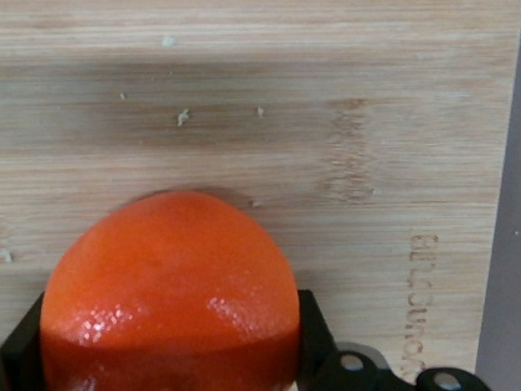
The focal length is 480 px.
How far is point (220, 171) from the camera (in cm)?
16.2
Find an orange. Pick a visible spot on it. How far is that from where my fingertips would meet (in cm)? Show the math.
Where the fingertips would meet: at (177, 308), depth ≈ 16.4 cm
Orange: at (171, 308), depth ≈ 11.4 cm
Ahead = object depth - fingertip depth = 11.4 - 16.4 = -5.0 cm
Right of the fingertips ≈ 0.2 cm
Down from the fingertips ≈ -1.9 cm
Distance = sqrt(ahead^2 + right^2 + down^2) = sqrt((-5.0)^2 + 0.2^2 + (-1.9)^2) = 5.4 cm
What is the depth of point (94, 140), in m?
0.158
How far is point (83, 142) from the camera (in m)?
0.158
